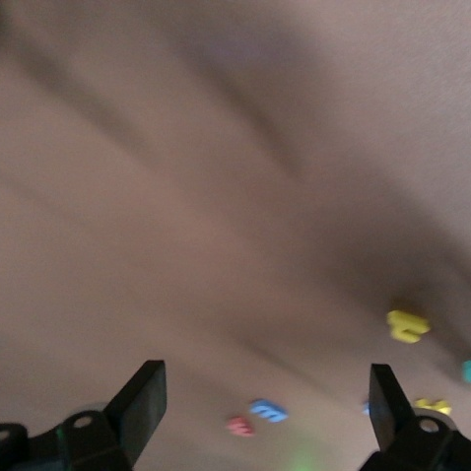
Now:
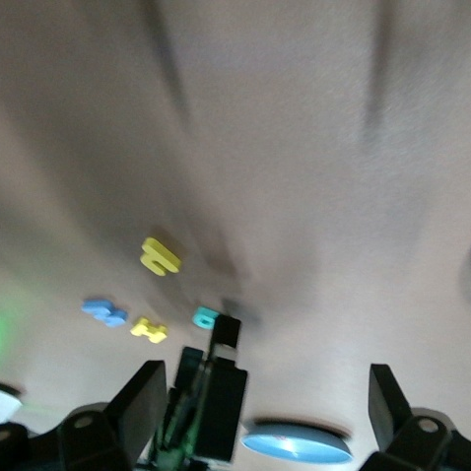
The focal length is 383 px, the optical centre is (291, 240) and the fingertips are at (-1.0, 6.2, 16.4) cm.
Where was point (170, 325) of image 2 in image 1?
[449, 395]
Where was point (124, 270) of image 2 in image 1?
[387, 350]
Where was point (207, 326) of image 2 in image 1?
out of view
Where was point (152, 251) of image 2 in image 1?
[398, 322]
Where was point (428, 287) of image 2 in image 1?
out of view
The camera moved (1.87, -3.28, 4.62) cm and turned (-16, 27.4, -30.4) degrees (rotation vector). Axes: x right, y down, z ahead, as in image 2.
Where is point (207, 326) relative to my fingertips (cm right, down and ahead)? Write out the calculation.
Match in image 1: out of view, so can't triangulate
Depth ≈ 35.7 cm
Right of the camera = (x - centre x) × depth / focal length = (207 - 291) × 35.7 / 383 = -7.8 cm
Down from the camera = (y - centre y) × depth / focal length = (326 - 240) × 35.7 / 383 = 8.0 cm
From the fingertips = (right, down, depth) - fingertips = (-7.8, 8.0, 35.7) - (-1.0, 6.2, 16.4) = (-6.8, 1.8, 19.3) cm
If I closed now, would that point be between the fingertips? no
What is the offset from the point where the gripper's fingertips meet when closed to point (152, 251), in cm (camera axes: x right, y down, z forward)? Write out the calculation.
Match in image 1: (398, 322)
Lens distortion: small
Without the rotation = (398, 322) rotated by (16, -27.4, 30.4) degrees = (191, 210)
Disparity in y = 210 - 251 = -41 px
Pixels from centre = 210 - 240 = -30 px
Depth = (focal length × move down - pixels from centre × move ahead) / disparity = (383 × (-3.28) - (-30) × 4.62) / (-41) = (-1256.24 - (-138.6)) / (-41) = -1117.64 / (-41) = 27.3 cm
Right of the camera = (x - centre x) × depth / focal length = (152 - 291) × 27.3 / 383 = -9.9 cm
Down from the camera = (y - centre y) × depth / focal length = (251 - 240) × 27.3 / 383 = 0.8 cm
From the fingertips = (right, down, depth) - fingertips = (-9.9, 0.8, 27.3) - (-1.0, 6.2, 16.4) = (-8.9, -5.4, 10.9) cm
If I closed now, would that point be between the fingertips? no
